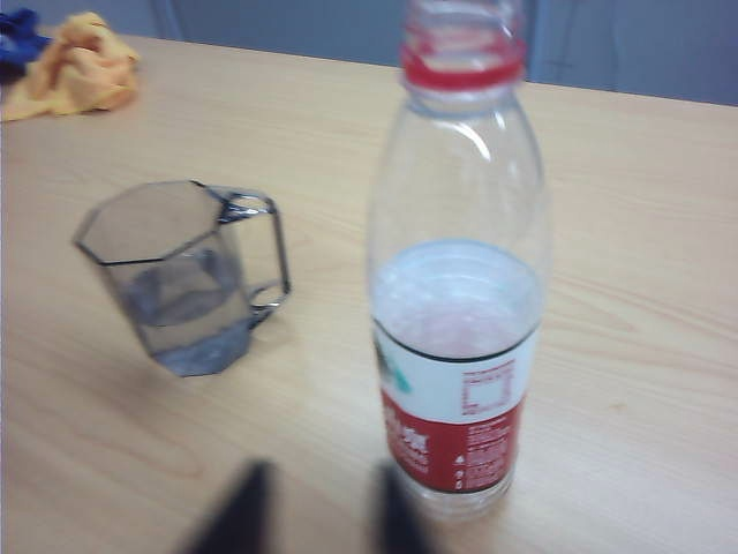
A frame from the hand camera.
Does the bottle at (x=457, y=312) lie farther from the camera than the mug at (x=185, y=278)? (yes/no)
No.
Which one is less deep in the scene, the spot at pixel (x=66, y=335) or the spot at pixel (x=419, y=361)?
The spot at pixel (x=419, y=361).
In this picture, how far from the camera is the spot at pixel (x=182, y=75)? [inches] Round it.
29 inches.
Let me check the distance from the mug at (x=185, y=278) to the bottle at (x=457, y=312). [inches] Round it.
7 inches.
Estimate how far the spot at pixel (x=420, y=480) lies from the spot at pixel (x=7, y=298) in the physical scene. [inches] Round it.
14 inches.
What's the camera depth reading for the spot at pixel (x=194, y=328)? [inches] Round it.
12 inches.
